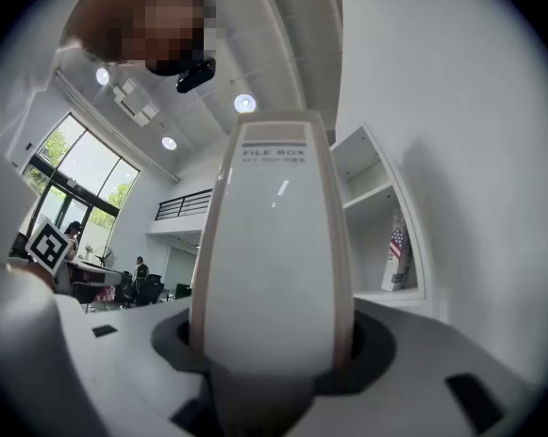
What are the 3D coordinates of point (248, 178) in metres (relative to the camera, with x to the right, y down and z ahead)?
(-0.015, -0.024, 0.083)

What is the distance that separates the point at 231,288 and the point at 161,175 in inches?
266.68

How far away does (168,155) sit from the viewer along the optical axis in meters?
4.835

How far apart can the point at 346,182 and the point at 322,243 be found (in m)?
0.812

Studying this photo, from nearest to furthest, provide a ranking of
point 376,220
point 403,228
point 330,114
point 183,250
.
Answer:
1. point 403,228
2. point 376,220
3. point 330,114
4. point 183,250

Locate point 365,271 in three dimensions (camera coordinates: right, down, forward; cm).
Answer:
(41.0, 23.8, 55.4)

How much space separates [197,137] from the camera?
183.19 inches

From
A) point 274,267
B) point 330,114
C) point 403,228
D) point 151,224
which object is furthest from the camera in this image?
point 151,224

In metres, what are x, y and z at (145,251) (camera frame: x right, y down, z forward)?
(-4.479, 1.175, 3.895)

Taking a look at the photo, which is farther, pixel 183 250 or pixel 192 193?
pixel 183 250

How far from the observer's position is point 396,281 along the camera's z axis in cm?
32.2

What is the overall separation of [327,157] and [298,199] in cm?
3.8

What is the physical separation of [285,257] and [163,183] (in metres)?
6.728

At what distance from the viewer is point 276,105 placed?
391.4 cm

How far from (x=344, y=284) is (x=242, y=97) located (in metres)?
4.137

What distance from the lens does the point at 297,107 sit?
156.61 inches

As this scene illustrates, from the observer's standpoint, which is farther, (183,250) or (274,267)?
(183,250)

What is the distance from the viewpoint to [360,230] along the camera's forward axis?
1.992 feet

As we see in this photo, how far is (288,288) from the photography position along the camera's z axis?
0.207 ft

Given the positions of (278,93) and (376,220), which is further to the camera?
(278,93)

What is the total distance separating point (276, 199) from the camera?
78mm

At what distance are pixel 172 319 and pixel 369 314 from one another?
10.5cm

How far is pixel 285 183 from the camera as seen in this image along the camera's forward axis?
0.081 meters
